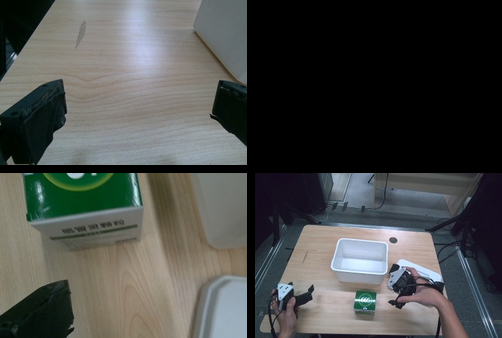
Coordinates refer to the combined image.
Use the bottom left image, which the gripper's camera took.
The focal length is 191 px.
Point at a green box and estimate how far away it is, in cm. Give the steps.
Pixel: (82, 205)
Edge pixels: (26, 209), (142, 209)
Span in pixels = 142 - 26 = 116 px
True span ~ 7.6 cm
Distance from the camera = focal length * true span / span in pixels = 191 * 7.6 / 116 = 12.5 cm
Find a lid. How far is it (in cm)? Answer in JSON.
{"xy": [232, 332], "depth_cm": 17.0}
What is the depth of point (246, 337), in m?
0.17
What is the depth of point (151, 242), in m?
0.20
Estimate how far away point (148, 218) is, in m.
0.20
